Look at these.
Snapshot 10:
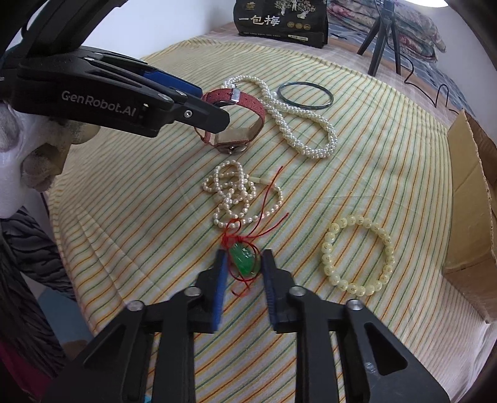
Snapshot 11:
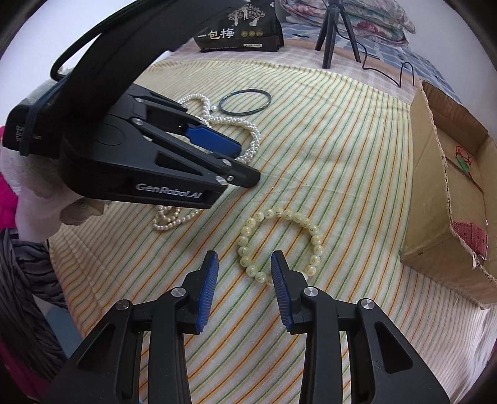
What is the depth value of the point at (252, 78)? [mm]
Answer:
257 mm
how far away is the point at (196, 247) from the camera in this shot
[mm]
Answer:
142 mm
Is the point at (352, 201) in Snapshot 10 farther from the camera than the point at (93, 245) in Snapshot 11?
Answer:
no
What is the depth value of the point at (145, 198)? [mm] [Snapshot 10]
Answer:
154 mm
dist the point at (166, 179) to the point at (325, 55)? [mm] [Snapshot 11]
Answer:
397 mm
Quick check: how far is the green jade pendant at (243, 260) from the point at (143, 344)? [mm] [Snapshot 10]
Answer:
81 mm
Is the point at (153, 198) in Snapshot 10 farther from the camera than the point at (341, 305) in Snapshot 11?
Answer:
yes
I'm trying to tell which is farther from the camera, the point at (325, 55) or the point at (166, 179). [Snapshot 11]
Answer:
the point at (325, 55)
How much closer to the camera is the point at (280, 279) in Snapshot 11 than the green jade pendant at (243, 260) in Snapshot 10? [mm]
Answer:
32 mm
